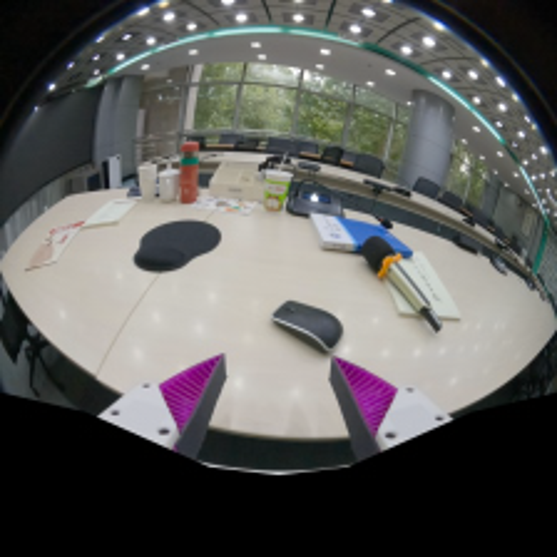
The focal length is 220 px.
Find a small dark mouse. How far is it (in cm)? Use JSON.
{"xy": [312, 326], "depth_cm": 29.5}
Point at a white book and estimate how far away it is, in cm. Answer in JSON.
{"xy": [113, 212], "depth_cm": 57.1}
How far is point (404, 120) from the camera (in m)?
3.677
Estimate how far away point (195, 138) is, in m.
3.850
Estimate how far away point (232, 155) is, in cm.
196.5
